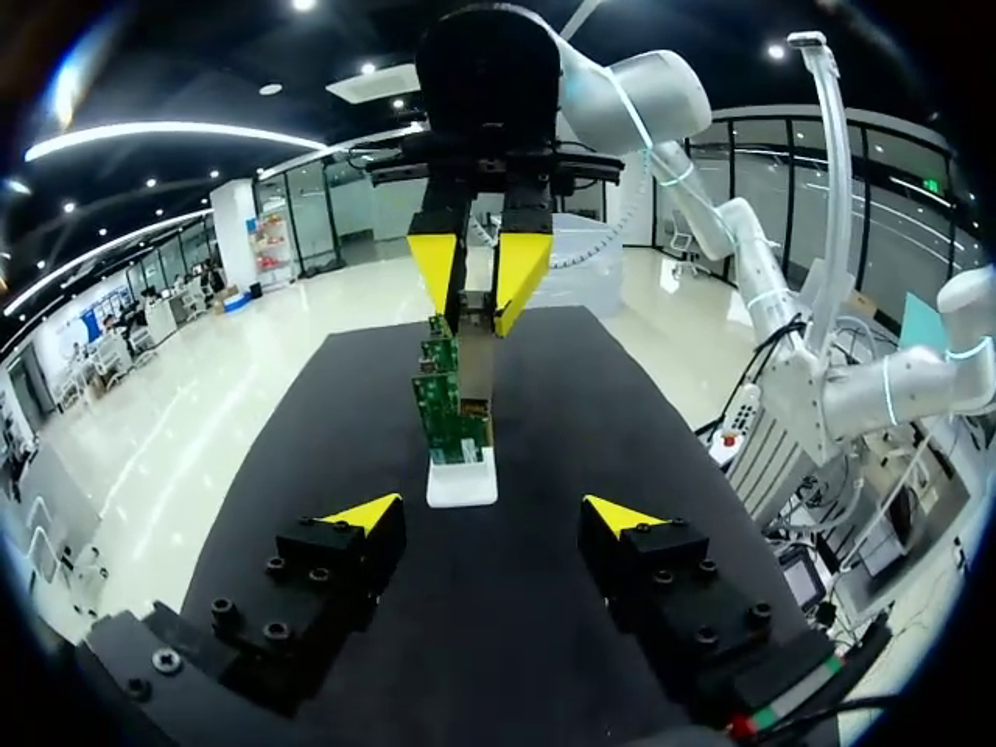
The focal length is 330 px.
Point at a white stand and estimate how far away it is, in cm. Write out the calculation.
Position in the image: (458, 486)
Edge pixels: (428, 480), (495, 475)
Size in the image = sqrt((495 - 428)**2 + (480 - 475)**2) = 67 px
True size ~ 7.9 cm
Distance = focal length * true size / size in the image = 330 * 7.9 / 67 = 38.9 cm
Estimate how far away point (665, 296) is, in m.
3.361
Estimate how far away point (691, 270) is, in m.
4.275
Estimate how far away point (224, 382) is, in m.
2.247
